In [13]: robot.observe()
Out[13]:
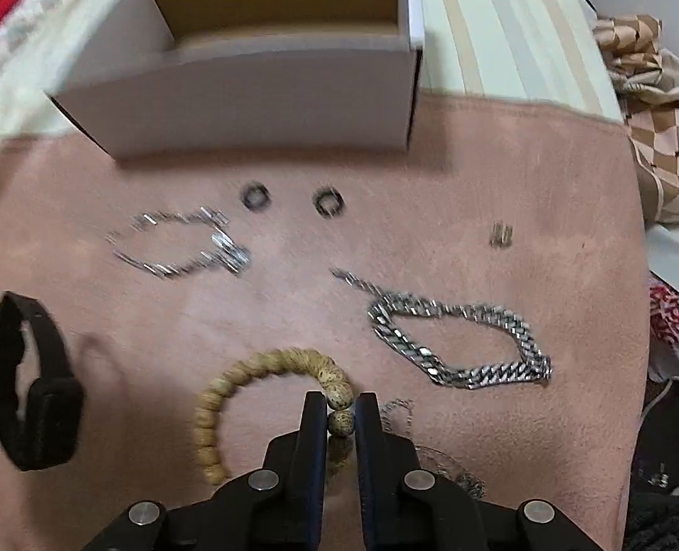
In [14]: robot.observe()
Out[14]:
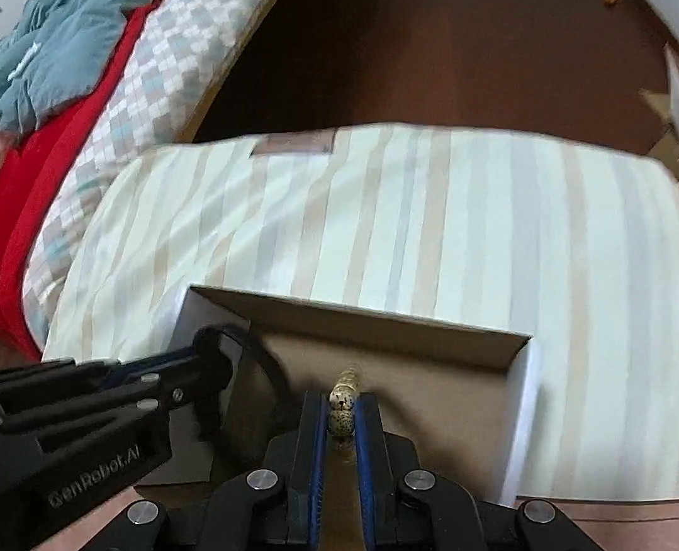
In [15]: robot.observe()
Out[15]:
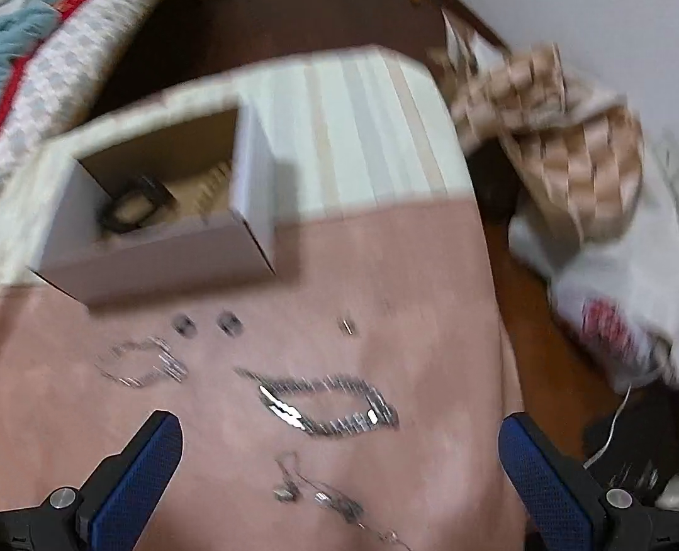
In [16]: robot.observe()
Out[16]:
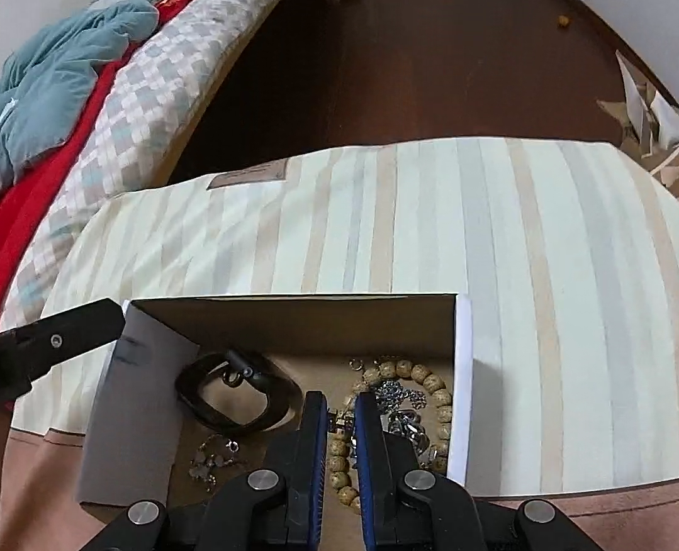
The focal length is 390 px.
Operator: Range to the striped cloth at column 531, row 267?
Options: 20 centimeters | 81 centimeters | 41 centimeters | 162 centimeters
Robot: 20 centimeters
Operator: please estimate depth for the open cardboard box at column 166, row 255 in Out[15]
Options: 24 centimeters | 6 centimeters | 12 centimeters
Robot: 24 centimeters
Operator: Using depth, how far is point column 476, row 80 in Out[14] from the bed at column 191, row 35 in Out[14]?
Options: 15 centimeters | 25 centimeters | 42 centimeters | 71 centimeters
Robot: 71 centimeters
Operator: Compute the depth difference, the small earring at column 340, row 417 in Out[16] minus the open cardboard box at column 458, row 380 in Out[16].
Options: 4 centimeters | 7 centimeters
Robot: 7 centimeters
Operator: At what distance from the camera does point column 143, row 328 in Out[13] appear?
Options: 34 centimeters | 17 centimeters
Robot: 17 centimeters
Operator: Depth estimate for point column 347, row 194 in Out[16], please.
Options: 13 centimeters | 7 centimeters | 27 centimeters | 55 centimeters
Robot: 27 centimeters
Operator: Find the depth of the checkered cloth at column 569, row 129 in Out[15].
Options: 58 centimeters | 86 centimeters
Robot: 58 centimeters
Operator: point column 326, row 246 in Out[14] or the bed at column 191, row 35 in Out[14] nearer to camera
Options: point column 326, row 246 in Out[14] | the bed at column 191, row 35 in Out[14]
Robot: point column 326, row 246 in Out[14]
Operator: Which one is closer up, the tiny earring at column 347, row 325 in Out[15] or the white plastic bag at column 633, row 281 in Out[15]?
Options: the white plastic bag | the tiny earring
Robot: the tiny earring
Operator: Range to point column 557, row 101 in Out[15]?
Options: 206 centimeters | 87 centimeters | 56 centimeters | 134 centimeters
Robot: 56 centimeters
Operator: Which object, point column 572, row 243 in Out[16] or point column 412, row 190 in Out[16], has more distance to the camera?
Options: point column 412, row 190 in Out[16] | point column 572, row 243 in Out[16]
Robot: point column 412, row 190 in Out[16]
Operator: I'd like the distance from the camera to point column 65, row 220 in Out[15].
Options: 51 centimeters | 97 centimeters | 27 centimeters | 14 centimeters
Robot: 27 centimeters
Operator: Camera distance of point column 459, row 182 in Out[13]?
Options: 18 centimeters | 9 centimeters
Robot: 18 centimeters
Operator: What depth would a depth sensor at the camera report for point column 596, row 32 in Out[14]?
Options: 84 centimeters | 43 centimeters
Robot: 84 centimeters
